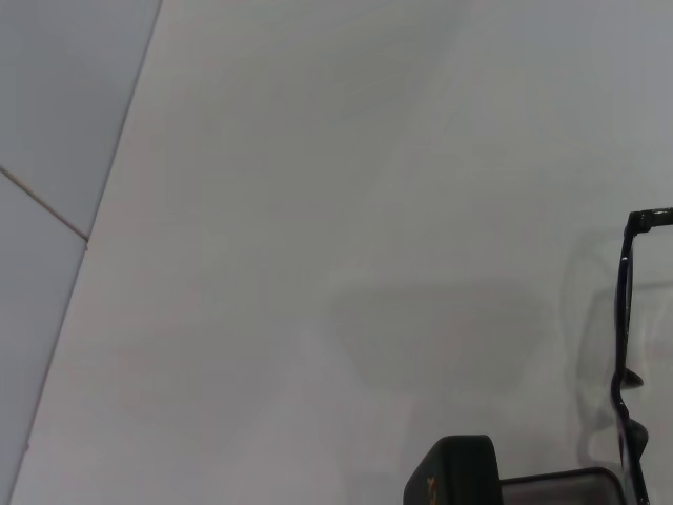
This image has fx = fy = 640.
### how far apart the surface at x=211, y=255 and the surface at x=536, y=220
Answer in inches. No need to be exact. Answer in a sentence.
My estimate is 8 inches.

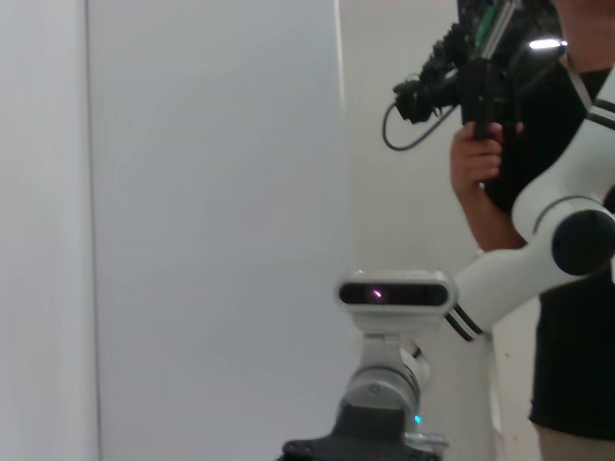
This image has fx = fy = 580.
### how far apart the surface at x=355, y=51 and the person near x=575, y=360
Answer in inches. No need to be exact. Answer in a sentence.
My estimate is 36 inches.

